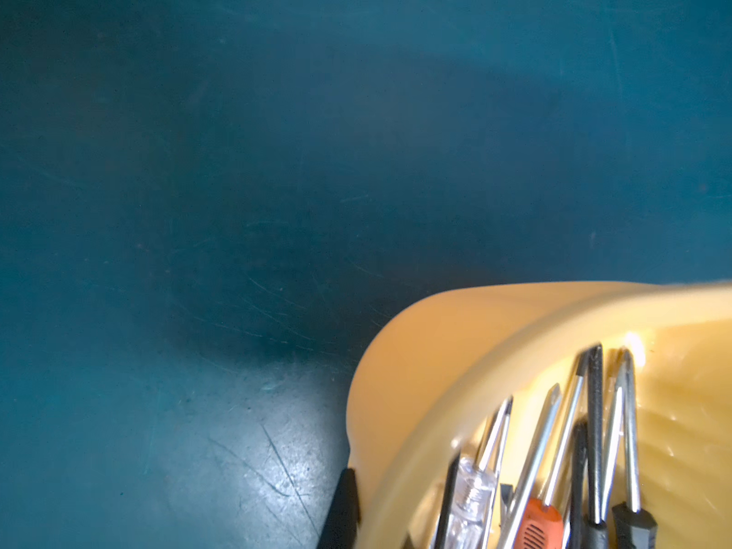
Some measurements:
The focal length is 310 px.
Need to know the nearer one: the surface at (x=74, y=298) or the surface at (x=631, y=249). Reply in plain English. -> the surface at (x=74, y=298)
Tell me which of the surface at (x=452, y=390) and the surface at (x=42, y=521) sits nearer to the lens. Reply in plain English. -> The closer one is the surface at (x=452, y=390).
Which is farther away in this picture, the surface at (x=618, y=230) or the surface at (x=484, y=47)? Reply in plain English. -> The surface at (x=618, y=230) is further away.
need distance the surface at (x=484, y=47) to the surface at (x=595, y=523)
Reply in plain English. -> approx 8.1in
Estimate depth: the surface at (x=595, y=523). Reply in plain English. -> Its depth is about 5.4in.
